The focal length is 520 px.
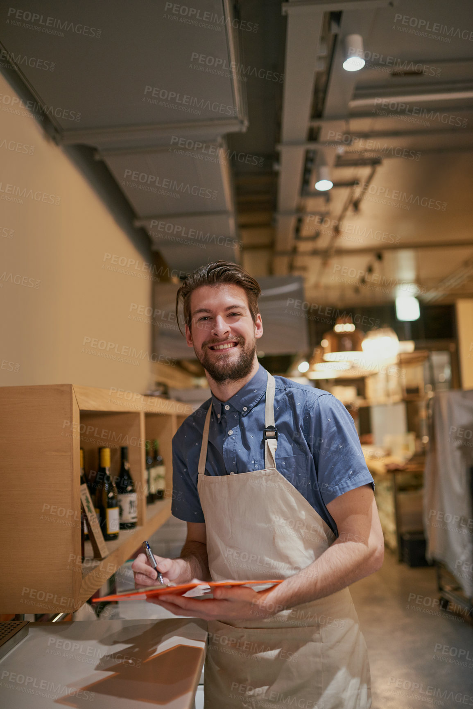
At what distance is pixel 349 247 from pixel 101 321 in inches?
148

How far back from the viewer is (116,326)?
360 centimetres

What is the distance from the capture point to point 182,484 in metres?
1.68

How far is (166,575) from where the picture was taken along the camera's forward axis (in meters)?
1.39

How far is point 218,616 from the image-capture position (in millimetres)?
1199

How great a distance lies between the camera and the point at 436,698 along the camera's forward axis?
3.04m

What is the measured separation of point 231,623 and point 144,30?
82.0 inches

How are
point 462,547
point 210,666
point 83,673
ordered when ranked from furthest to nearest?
point 462,547, point 210,666, point 83,673

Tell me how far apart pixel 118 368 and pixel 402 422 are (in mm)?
7375

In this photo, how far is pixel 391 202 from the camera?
4.90 m

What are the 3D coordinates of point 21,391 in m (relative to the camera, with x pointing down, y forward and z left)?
(0.10, 1.37, 0.57)

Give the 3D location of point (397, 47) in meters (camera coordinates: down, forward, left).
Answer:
(-1.70, 2.87, -0.89)

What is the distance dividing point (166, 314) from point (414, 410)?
6298mm

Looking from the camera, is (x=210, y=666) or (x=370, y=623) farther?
(x=370, y=623)

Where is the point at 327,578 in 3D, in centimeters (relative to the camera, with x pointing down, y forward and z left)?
(54, 127, -22)

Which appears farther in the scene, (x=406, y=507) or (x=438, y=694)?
(x=406, y=507)

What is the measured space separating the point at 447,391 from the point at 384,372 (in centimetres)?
458

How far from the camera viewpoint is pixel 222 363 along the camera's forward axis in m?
1.52

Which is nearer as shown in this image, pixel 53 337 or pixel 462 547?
pixel 53 337

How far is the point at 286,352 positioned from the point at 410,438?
11.8 ft

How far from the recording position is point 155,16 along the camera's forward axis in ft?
6.31

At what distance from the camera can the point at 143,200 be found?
3537mm

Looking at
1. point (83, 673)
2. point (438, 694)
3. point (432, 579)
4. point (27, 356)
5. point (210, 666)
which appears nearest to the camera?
point (83, 673)
